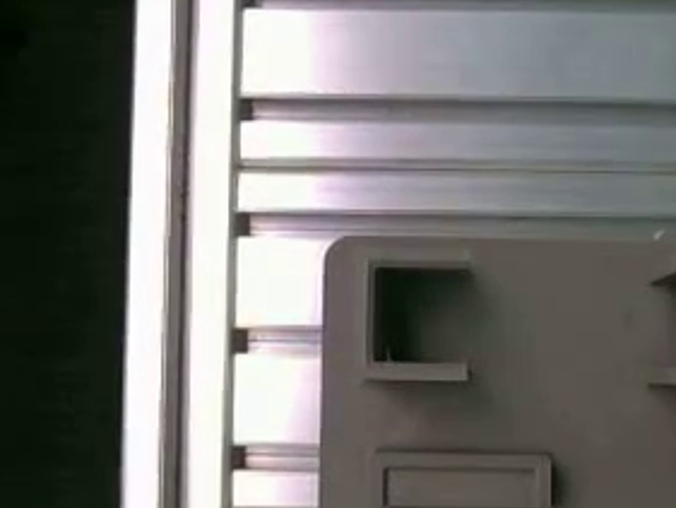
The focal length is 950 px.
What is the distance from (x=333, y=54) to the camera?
33.7cm

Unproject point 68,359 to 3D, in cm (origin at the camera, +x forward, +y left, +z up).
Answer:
(122.0, 33.7, -13.4)

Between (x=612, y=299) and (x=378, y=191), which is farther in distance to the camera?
(x=378, y=191)

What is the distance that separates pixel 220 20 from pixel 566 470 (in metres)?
0.195

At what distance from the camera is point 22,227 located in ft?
4.087

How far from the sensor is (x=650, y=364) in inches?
12.08

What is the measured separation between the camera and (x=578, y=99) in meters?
0.327

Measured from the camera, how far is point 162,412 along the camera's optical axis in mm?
327

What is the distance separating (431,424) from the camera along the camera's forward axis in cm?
31.2

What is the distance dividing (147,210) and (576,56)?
15.7 cm

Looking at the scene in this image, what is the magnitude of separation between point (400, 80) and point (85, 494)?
993 millimetres

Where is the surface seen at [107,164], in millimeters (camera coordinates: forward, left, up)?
(1244, 290, 111)

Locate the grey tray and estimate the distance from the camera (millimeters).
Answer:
(662, 504), 302 millimeters

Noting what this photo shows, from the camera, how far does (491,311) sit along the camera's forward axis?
31.4cm

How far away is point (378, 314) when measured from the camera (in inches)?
11.48

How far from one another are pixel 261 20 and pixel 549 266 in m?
0.132

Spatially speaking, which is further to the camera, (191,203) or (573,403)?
(191,203)
